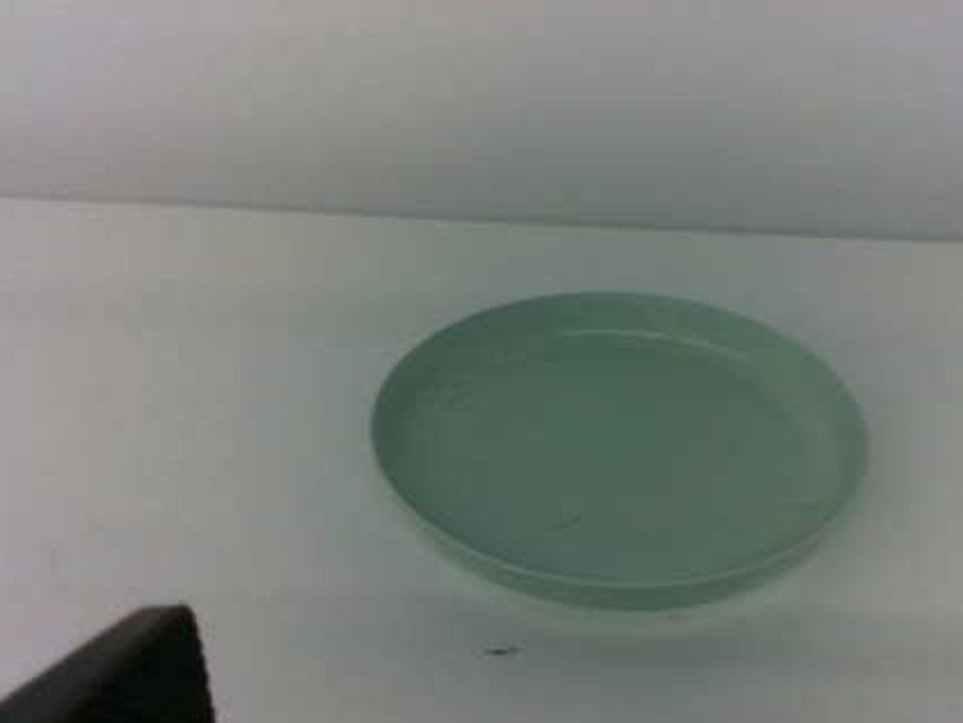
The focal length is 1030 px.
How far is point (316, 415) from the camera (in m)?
0.422
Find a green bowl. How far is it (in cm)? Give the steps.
Location: (618, 438)
Edges: (376, 450), (865, 450)
Apparent span = 865 - 376 = 489 px
Real span ≈ 19.0 cm
Distance from the camera = focal length × real span / apparent span = 1030 × 19.0 / 489 = 40.0 cm
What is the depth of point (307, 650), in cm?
32.3
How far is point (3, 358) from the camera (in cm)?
44.2
